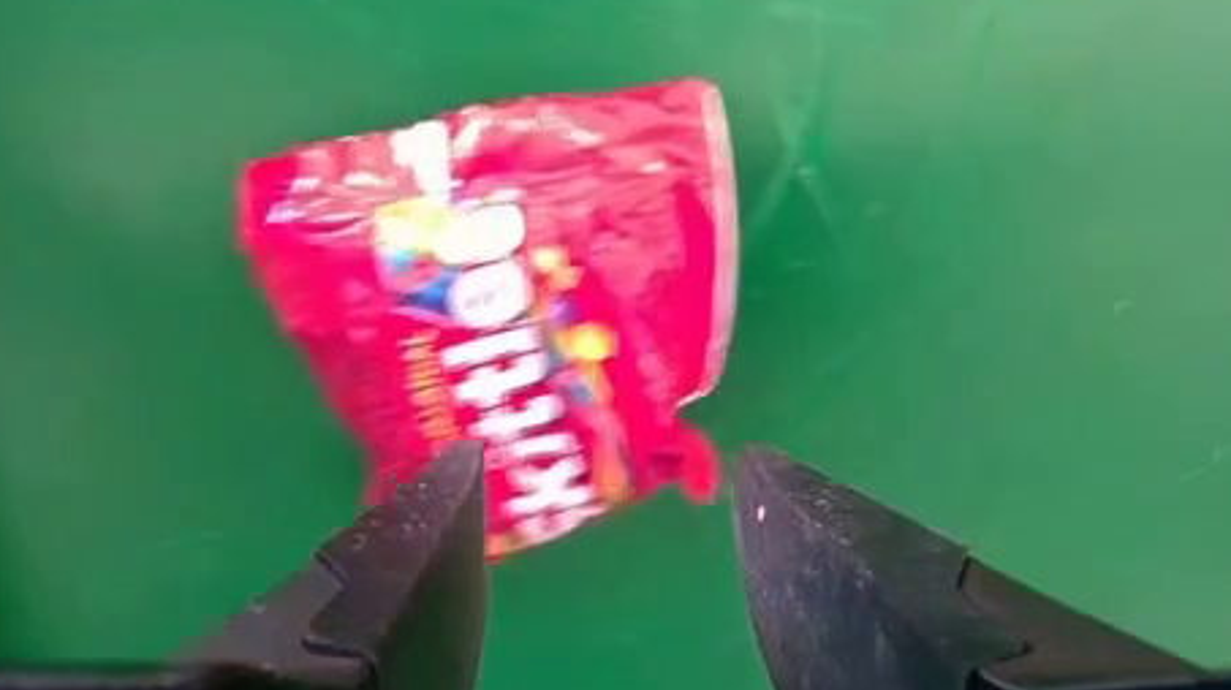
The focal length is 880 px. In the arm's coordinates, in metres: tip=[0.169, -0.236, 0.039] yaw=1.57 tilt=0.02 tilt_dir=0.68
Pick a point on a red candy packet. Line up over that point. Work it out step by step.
Red candy packet: pixel (493, 248)
Where the gripper would land: (601, 400)
Offset right in the picture ≈ -0.016 m
Offset up in the picture ≈ 0.023 m
Picture right, in the arm's axes = (cos(yaw), sin(yaw)) = (cos(1.57), sin(1.57)) = (0.001, 1.000)
Picture up, in the arm's axes = (-sin(yaw), cos(yaw)) = (-1.000, 0.001)
Move = offset right × picture right + offset up × picture up = -0.016 × (0.001, 1.000) + 0.023 × (-1.000, 0.001) = (-0.023, -0.016) m
Goal = tip + move = (0.169, -0.236) + (-0.023, -0.016) = (0.146, -0.252) m
Distance to move = √((-0.023)² + (-0.016)²) = 0.028 m
Already lined up (within 0.02 m)? 0.028 ≥ 0.02, so no
